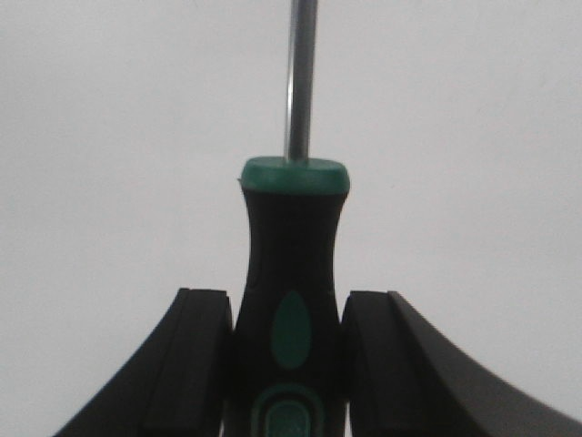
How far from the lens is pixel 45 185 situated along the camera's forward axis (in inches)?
11.88

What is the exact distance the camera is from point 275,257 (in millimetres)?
96

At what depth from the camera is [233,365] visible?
9.8cm

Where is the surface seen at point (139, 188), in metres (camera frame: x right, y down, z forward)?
(-0.099, -0.011, 0.297)

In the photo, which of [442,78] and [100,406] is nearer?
[100,406]

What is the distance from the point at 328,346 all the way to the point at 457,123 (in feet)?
0.651

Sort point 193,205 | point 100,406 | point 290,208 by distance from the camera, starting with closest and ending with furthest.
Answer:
point 100,406 → point 290,208 → point 193,205

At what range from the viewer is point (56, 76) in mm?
264

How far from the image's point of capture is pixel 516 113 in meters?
0.256

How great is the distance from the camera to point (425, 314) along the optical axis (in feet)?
0.868

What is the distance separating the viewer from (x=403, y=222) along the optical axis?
0.271 m

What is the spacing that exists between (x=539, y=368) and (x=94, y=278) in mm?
283

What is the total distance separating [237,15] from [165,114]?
78 mm

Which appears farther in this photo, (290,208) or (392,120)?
(392,120)

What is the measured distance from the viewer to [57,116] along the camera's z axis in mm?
305

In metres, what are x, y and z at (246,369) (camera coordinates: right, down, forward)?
(-0.009, 0.035, 0.096)

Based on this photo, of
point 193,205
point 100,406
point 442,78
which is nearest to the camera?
point 100,406

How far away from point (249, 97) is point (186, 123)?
5.1cm

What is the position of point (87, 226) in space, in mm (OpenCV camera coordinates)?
(-136, 15, 305)

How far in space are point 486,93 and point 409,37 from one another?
57mm

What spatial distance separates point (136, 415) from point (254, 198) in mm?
45

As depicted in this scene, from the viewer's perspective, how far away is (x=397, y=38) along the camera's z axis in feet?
0.908

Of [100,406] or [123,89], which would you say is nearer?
[100,406]
